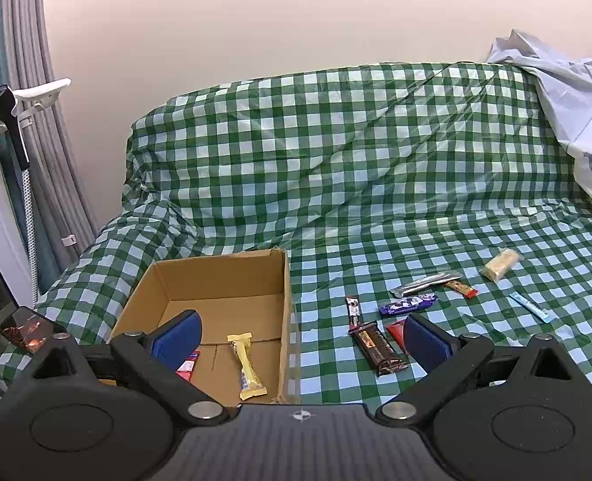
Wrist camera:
Am I right that the beige bar @ x=500, y=265 is closer to the camera than the green checked sofa cover @ x=350, y=172, or not? Yes.
Which one's further back, the yellow bar @ x=248, y=365 or the open cardboard box @ x=223, y=286? The open cardboard box.
Tell me if the silver stick @ x=426, y=284 is farther away than the blue stick @ x=531, y=307. Yes.
What distance separates the dark brown bar @ x=377, y=348 from the camera? 20.3 inches.
In this picture, how far from the camera is the purple bar @ x=408, y=304? 23.1 inches.
Please tell me the depth of point x=214, y=238 as seen from the camera. 35.6 inches.
